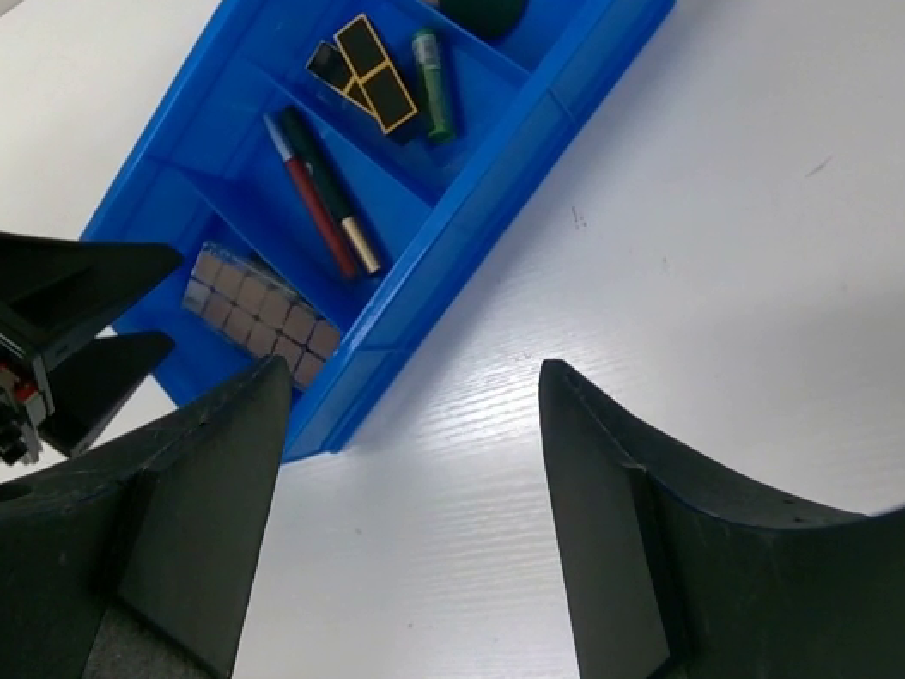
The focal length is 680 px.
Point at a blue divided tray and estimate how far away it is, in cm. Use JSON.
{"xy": [203, 177], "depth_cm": 43.5}
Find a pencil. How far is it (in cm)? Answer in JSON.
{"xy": [337, 243], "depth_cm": 41.9}
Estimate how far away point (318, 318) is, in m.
0.397
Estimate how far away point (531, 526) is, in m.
0.375
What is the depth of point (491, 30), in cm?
38.9
